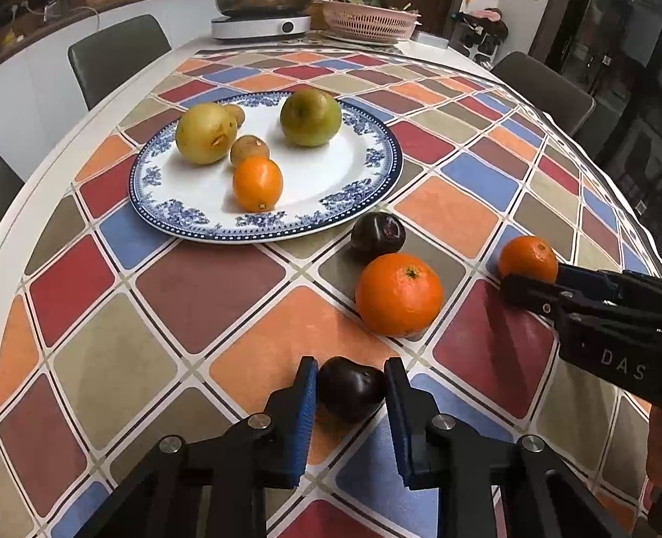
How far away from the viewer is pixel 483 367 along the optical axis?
5.39 inches

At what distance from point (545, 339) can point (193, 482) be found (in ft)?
0.64

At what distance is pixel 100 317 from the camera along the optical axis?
13.3 cm

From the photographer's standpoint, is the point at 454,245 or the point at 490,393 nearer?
the point at 490,393

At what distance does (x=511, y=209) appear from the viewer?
0.22m

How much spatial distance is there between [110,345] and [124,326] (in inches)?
0.52

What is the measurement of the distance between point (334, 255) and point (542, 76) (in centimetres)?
83.4

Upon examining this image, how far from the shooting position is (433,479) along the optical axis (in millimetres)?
58

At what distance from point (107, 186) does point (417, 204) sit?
0.26m

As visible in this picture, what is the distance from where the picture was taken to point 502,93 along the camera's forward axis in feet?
1.63

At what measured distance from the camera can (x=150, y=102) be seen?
1.001ft

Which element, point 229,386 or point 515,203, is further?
point 515,203

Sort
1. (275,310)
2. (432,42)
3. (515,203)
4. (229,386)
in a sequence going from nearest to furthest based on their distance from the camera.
(229,386) → (275,310) → (515,203) → (432,42)

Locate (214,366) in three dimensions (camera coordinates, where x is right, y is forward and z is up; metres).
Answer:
(-0.055, 0.127, -0.044)

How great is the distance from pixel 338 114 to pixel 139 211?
16.1 cm

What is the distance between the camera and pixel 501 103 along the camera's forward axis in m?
0.43

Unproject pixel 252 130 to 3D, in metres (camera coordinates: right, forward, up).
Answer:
(-0.071, 0.244, 0.124)

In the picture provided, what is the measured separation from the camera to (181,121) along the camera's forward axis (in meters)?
0.18

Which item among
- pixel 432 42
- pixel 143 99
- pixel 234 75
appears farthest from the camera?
pixel 432 42

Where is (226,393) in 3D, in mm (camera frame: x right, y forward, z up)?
(-48, 120, -55)

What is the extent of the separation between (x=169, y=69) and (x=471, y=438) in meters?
0.64

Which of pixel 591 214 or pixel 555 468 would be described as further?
pixel 591 214

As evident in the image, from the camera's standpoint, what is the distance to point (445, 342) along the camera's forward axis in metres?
0.14
